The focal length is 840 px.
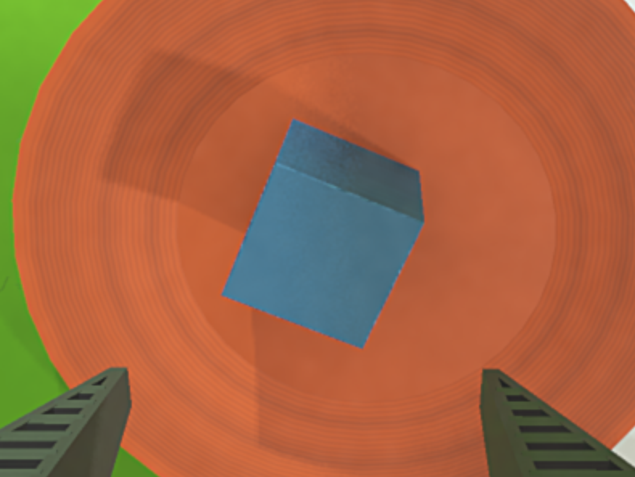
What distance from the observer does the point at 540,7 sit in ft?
0.801

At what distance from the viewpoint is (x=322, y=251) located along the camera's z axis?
0.246 meters

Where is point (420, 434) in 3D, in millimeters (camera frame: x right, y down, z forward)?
(39, 74, 319)

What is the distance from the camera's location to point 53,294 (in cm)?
29.4

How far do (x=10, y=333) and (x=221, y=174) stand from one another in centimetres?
10.7

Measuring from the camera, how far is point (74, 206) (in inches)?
11.17

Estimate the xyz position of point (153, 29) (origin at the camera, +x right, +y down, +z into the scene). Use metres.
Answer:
(-0.050, -0.064, 0.257)

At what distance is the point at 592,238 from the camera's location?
0.282 meters

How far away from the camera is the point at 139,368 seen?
0.310 m

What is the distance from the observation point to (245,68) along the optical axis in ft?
0.884

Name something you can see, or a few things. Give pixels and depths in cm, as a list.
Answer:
- cube (328, 235): 24.3 cm
- plate (410, 77): 26.9 cm

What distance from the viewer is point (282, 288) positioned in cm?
25.2
